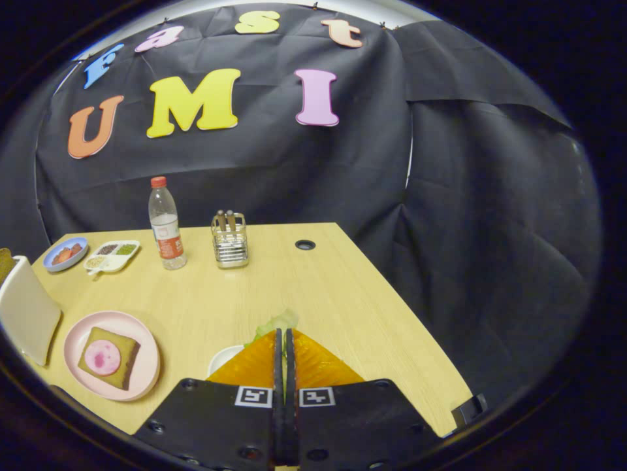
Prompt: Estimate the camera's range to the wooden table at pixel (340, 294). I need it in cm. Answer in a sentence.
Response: Relative to the camera, the wooden table at pixel (340, 294) sits at a depth of 41 cm.

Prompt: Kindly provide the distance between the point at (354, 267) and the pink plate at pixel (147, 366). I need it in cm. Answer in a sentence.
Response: The Euclidean distance from the point at (354, 267) to the pink plate at pixel (147, 366) measures 50 cm.

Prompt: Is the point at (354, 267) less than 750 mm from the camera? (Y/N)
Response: Y

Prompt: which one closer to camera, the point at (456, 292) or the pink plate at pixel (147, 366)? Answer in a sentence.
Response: In this photo, of the point at (456, 292) and the pink plate at pixel (147, 366), the one closer to the camera is the pink plate at pixel (147, 366).

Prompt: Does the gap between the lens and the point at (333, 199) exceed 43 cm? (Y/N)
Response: Y

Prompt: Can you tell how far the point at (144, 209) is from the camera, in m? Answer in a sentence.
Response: The z-distance from the camera to the point at (144, 209) is 0.62 m.

